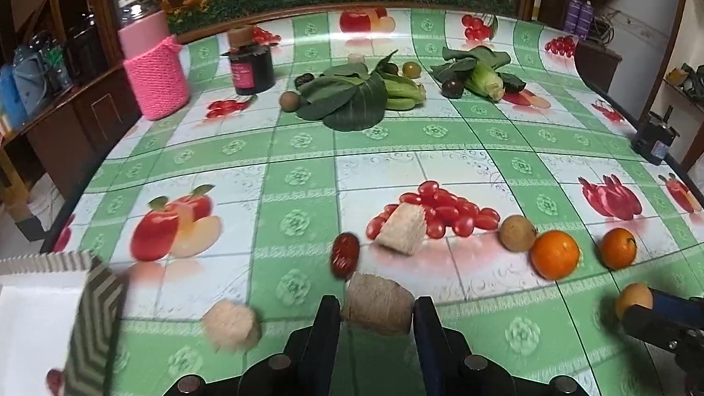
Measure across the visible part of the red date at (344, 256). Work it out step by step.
Actual size ≈ 2.6 cm
Opposite edges: (341, 278), (348, 233)
Size in the image = sqrt((348 - 341)^2 + (278 - 233)^2) = 46 px
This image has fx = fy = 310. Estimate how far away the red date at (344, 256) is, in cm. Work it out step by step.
Depth = focal length * actual size / size in the image = 310 * 2.6 / 46 = 17.5 cm
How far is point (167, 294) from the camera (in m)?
0.163
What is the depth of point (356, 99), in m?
0.276
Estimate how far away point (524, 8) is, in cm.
97.5
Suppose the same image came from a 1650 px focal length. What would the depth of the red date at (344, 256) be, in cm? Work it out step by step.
Depth = focal length * actual size / size in the image = 1650 * 2.6 / 46 = 93.3 cm
